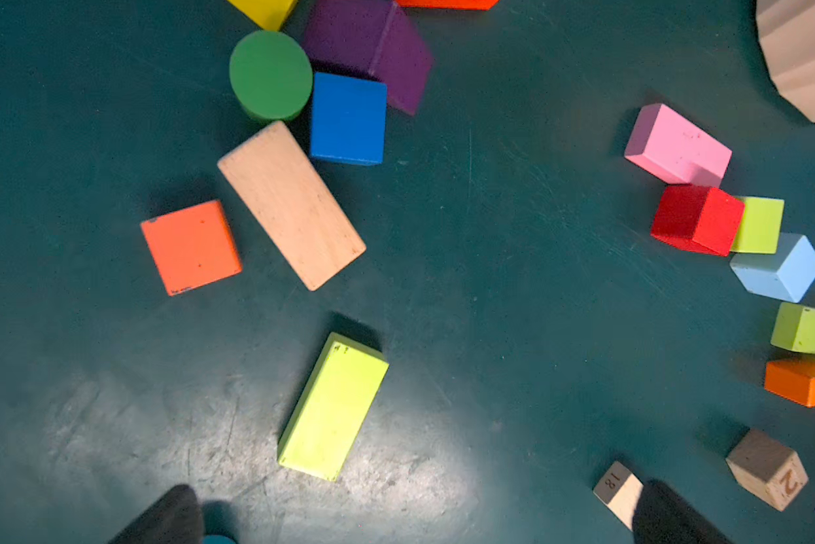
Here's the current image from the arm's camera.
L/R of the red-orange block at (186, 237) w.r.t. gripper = left
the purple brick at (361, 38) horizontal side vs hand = left
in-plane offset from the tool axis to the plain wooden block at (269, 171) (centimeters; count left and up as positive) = (6, 3)
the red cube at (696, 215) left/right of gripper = right
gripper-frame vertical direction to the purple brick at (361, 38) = up
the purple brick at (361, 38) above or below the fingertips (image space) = above
